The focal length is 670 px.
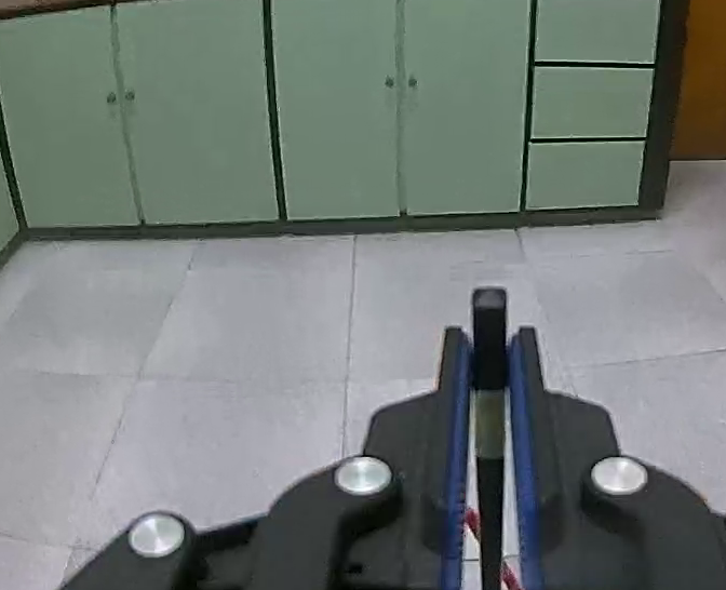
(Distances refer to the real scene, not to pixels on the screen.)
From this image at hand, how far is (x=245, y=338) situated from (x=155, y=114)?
0.740 meters

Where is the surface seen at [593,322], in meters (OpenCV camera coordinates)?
(0.563, 0.077, 1.568)

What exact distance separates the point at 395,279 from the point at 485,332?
5.546 feet

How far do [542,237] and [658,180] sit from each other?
1.369 ft

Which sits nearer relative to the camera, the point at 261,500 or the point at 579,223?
the point at 261,500

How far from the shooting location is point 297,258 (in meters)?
1.929

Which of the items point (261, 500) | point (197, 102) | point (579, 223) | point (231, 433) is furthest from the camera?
point (579, 223)

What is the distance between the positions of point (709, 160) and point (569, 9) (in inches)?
46.45

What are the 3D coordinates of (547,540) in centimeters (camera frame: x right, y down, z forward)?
(2.1, 3.0, 7.4)

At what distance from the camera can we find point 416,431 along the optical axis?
9.4 centimetres

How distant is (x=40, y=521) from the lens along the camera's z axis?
1.129 metres

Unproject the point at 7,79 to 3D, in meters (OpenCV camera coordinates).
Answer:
(-1.150, -0.609, 1.794)

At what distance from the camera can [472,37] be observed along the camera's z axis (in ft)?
5.537

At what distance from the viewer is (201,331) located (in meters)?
1.649

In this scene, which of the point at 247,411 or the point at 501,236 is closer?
the point at 247,411

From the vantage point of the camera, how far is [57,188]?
1987mm

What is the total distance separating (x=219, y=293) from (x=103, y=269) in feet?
1.410

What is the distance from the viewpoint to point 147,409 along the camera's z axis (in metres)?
1.408

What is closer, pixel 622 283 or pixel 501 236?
pixel 622 283

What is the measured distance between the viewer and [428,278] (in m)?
1.805

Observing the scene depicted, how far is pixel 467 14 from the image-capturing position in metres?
1.653

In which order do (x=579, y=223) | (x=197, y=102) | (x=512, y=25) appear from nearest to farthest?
(x=512, y=25)
(x=197, y=102)
(x=579, y=223)

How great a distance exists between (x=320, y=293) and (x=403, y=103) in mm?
576
